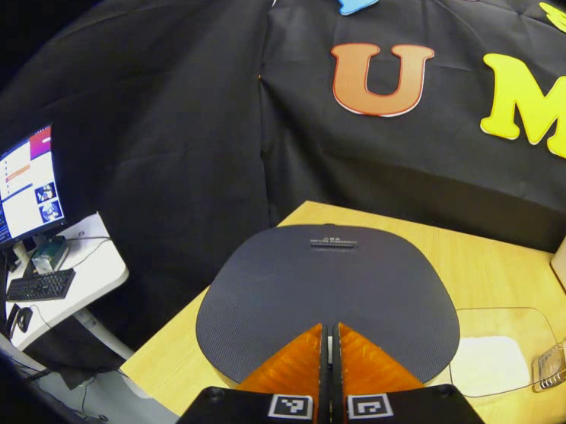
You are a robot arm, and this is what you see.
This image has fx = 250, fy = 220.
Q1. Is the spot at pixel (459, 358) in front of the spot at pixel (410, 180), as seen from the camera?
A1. Yes.

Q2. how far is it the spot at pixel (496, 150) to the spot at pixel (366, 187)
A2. Approx. 40.6 centimetres.

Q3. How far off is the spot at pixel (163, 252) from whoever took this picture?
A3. Approx. 86.2 centimetres.

